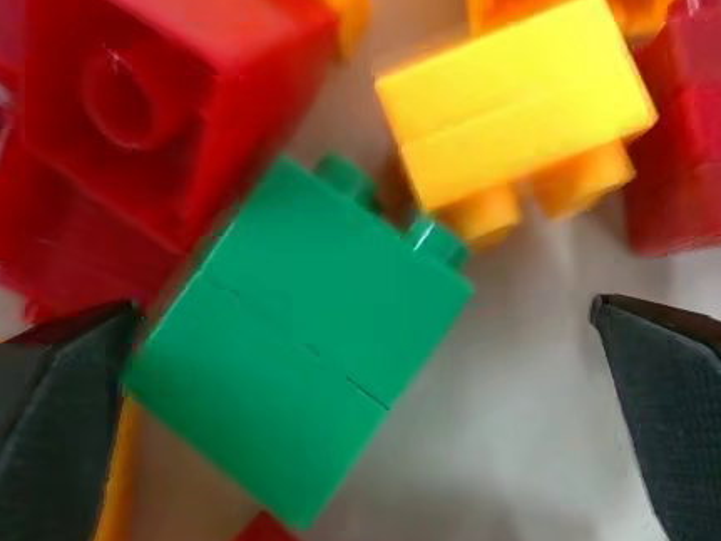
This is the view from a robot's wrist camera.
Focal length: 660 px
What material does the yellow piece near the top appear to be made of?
Shiny plastic
is the spot at pixel [189, 230] further away than 6.1 cm from cam
Reply YES or NO.
YES
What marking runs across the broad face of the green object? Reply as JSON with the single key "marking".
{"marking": "thin dark seam line"}
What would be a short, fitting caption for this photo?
Colorful toy bricks between gripper fingers
is the spot at pixel [531, 208] nearer to camera compared to the green block @ [298, 340]
Reply YES or NO.
NO
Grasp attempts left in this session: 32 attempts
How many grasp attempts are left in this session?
There are 32 attempts left in this session.
